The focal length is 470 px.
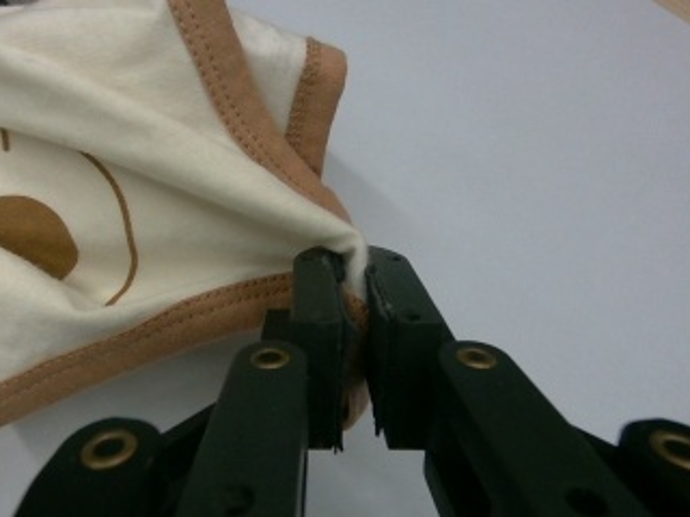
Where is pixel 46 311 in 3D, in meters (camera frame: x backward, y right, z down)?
(-0.093, -0.062, 0.011)

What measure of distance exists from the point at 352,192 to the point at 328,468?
0.10m

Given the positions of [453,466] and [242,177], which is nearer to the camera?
[453,466]

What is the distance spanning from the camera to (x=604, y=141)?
0.762 ft

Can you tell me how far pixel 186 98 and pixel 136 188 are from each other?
1.04 inches

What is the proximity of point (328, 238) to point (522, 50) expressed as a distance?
0.20 m

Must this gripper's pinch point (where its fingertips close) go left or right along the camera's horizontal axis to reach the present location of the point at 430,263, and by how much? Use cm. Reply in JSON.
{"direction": "right", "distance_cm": 3.0}

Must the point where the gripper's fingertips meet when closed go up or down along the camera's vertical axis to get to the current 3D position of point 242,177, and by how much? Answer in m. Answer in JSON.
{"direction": "up", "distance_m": 0.024}

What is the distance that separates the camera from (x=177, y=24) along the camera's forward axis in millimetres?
104

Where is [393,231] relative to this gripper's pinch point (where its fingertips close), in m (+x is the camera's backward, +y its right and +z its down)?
(-0.061, 0.018, -0.016)

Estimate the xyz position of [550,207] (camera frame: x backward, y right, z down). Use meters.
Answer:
(-0.201, 0.085, -0.021)

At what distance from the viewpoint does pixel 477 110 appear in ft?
0.72

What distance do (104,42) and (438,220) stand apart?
0.13 m

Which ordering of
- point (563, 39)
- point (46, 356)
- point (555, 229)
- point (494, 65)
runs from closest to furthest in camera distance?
point (46, 356) → point (555, 229) → point (494, 65) → point (563, 39)

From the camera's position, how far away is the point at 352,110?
7.86 inches

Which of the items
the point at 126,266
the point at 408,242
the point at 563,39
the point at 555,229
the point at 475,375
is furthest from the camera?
the point at 563,39

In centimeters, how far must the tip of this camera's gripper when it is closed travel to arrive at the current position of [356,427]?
4.7

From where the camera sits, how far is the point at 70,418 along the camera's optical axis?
0.10 metres

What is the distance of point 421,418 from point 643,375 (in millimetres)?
131

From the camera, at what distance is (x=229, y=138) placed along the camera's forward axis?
0.11 m

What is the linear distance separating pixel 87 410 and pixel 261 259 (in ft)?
0.18

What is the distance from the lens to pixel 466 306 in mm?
167

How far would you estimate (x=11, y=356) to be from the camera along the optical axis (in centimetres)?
9.1

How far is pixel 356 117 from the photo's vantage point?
19.8 centimetres

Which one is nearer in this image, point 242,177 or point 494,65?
point 242,177

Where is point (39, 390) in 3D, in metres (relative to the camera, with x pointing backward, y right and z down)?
(-0.090, -0.062, 0.027)

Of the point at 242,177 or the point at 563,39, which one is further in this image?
the point at 563,39
